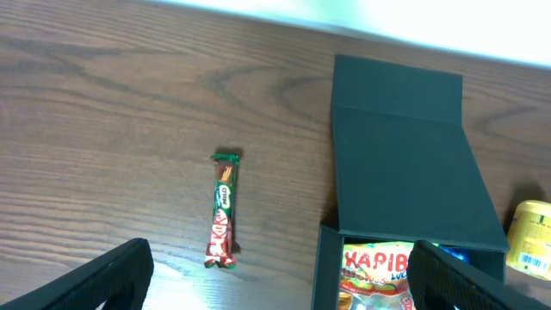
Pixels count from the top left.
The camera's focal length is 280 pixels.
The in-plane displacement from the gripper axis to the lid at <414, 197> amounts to 16.4 cm to the right and 11.9 cm down.
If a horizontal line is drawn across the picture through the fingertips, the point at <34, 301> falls below it.
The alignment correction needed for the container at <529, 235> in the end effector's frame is 32.9 cm to the right and 18.1 cm down.
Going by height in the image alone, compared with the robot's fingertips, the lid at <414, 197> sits higher.
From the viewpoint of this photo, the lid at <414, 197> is 33.2 cm away.
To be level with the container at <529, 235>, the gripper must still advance 20.8 cm.
